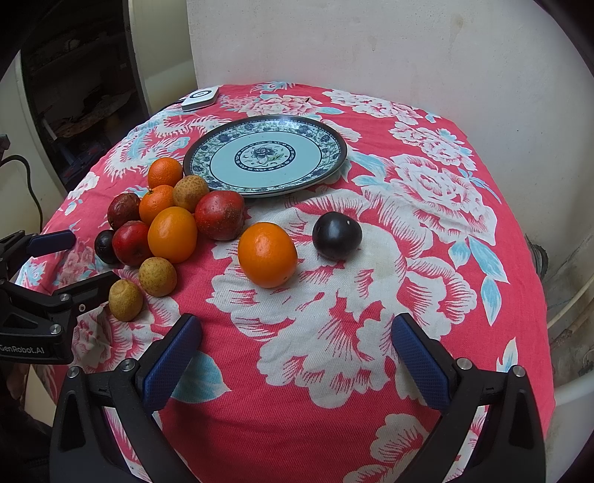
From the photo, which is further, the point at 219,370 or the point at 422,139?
the point at 422,139

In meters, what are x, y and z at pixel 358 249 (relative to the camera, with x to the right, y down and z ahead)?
(0.038, 0.005, 0.140)

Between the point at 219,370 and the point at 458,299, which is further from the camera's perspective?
the point at 458,299

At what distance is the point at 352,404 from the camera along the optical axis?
8.5 cm

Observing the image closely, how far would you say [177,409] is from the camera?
0.079 m

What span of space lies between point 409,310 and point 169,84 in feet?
5.639

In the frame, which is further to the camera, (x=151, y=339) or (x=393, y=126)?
(x=393, y=126)

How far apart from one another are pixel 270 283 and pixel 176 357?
0.057 metres

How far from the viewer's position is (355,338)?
0.106 metres

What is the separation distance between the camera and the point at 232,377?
3.66 inches

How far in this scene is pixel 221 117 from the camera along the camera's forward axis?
27.7 cm

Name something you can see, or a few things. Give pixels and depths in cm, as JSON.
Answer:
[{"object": "patterned plate", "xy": [316, 164], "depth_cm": 18.9}, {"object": "tan fruit", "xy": [190, 192], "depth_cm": 13.1}, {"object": "red fruit", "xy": [220, 215], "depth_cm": 12.4}, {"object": "red floral tablecloth", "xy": [372, 428], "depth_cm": 7.6}, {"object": "single orange", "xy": [267, 255], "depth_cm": 10.7}, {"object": "dark plum", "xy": [336, 235], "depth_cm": 12.2}]

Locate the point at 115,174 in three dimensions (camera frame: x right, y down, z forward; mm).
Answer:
(-224, -85, 208)

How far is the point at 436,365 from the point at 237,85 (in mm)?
516

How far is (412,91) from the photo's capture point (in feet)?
1.047

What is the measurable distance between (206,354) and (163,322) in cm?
3.3

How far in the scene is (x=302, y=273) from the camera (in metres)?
0.130

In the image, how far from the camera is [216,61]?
351 millimetres
